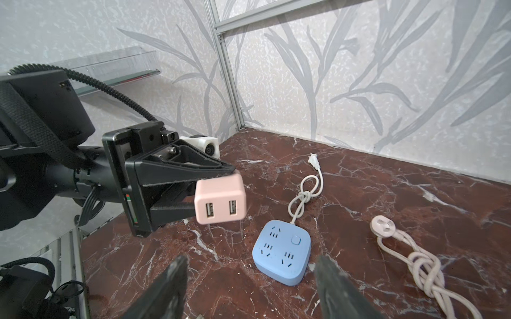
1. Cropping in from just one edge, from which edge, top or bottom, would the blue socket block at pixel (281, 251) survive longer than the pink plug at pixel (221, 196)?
top
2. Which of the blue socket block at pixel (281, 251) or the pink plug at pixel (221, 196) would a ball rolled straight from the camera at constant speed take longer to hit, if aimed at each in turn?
the blue socket block
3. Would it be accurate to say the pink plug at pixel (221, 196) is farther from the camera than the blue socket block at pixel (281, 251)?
no
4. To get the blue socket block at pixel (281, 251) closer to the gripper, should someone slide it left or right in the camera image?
left
